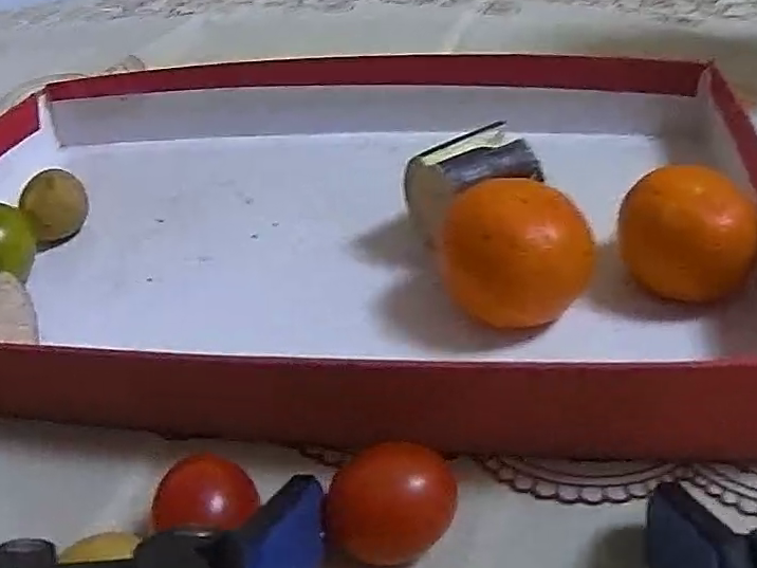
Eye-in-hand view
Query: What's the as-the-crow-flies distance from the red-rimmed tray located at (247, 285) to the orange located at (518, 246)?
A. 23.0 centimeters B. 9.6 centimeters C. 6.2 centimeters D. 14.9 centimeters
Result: B
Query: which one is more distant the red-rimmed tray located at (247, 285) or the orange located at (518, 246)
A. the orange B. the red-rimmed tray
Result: B
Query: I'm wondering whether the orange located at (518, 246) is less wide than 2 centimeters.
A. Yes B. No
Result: B
